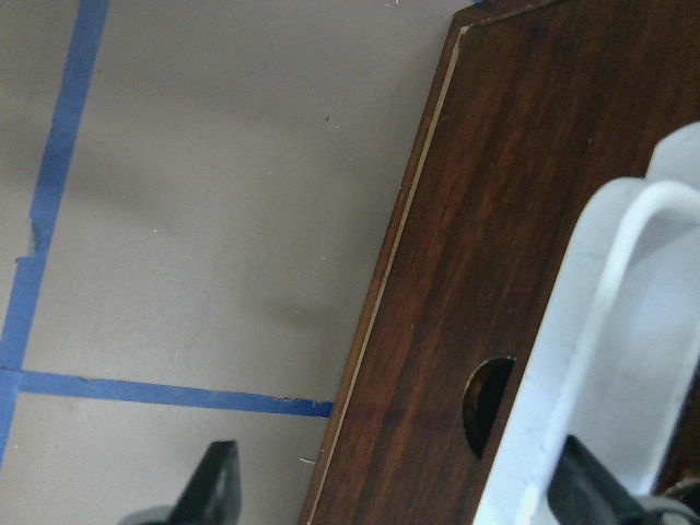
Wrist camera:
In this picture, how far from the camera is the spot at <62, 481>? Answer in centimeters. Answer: 23.6
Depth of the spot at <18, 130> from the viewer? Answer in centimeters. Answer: 20.0
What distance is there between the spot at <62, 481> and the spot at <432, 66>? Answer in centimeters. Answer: 27.8
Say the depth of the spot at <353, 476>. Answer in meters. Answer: 0.260
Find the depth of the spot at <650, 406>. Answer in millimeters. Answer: 129
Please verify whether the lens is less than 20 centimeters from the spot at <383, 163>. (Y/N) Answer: N.
